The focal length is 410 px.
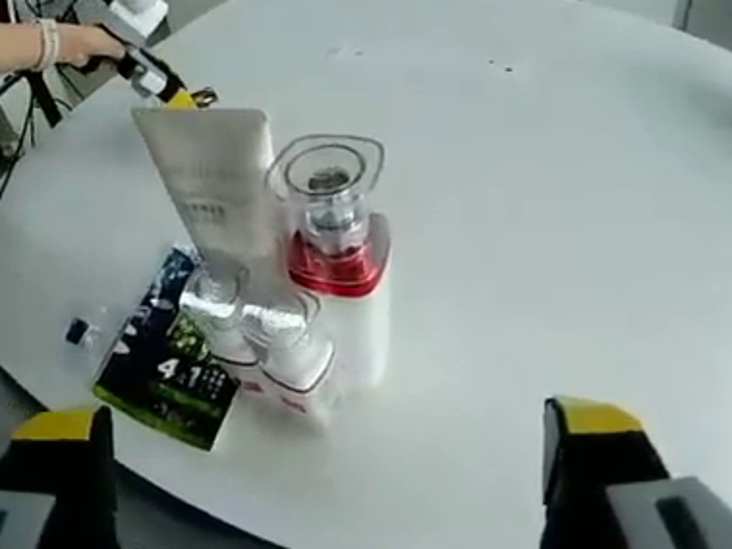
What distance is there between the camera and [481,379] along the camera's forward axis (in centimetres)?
25.2

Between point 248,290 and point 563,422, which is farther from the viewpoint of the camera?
point 248,290

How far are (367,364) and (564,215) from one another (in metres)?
0.234

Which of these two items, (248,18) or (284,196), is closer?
(284,196)

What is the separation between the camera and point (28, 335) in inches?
10.87

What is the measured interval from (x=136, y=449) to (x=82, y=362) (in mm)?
94

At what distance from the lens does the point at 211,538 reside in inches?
7.79

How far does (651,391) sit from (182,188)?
0.315m

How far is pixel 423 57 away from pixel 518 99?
0.168m

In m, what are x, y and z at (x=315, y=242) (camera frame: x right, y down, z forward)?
(-0.018, -0.012, 0.148)

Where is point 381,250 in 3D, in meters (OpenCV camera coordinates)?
(0.006, -0.010, 0.161)

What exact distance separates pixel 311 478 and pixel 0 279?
395 mm

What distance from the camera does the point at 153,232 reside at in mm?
345

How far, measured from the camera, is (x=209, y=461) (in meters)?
0.224

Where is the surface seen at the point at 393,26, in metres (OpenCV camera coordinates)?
(0.056, -0.433, 0.620)

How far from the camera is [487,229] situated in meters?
0.328

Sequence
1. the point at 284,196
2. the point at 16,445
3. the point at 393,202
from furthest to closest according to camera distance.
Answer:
the point at 393,202 > the point at 284,196 > the point at 16,445

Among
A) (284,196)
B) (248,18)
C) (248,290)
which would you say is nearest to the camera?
(284,196)

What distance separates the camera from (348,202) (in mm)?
136

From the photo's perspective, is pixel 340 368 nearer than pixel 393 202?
Yes

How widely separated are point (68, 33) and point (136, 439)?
1.364ft

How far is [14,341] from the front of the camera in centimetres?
27.2

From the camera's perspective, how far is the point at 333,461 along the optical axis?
0.226 m
